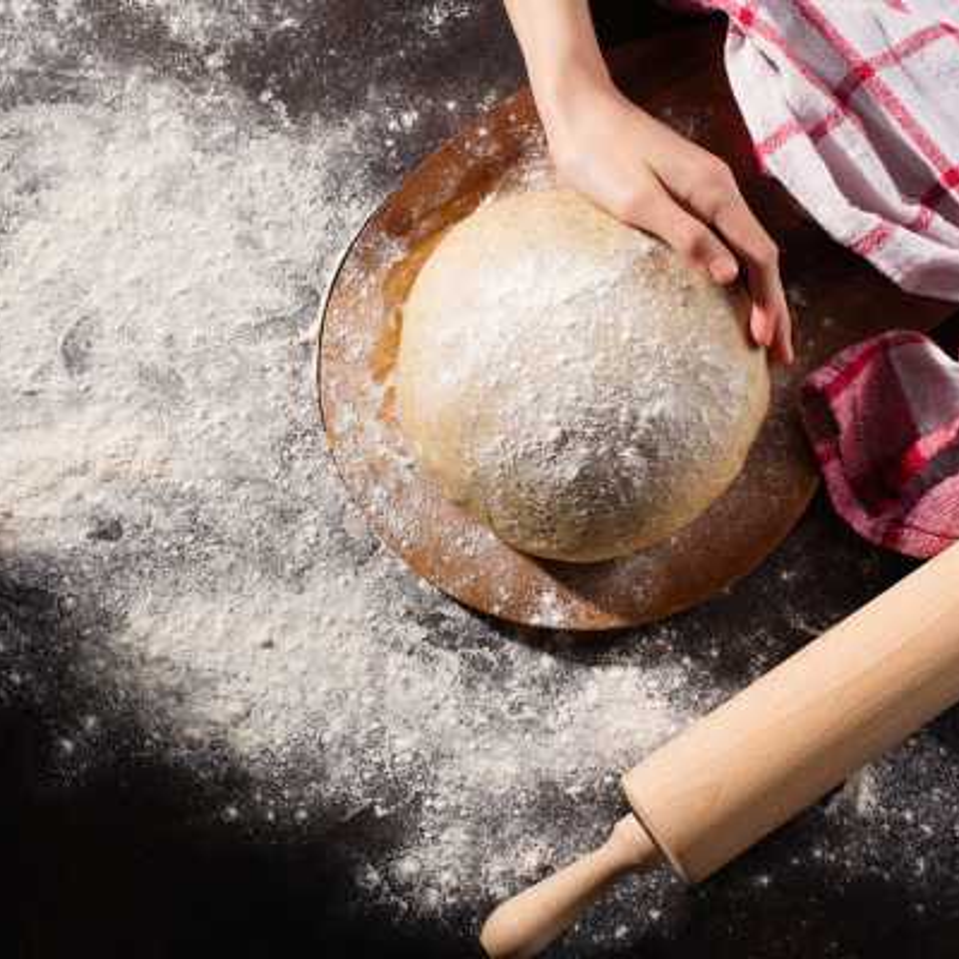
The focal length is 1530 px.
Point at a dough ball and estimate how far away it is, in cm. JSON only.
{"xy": [574, 377], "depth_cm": 72.7}
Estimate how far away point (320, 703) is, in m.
0.843
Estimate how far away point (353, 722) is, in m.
0.843
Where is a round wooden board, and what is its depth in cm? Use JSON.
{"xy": [523, 166], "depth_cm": 81.4}
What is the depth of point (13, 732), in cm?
85.1
